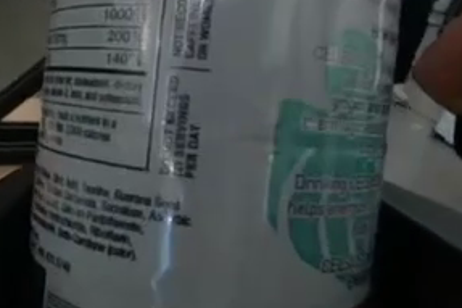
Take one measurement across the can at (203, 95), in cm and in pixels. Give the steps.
True size ~ 5.4 cm
Endpoints: (45, 80), (386, 113)
Apparent size = sqrt((386 - 45)**2 + (113 - 80)**2) = 343 px
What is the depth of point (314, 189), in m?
0.07
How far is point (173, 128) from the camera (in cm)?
7.2
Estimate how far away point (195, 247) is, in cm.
7.1
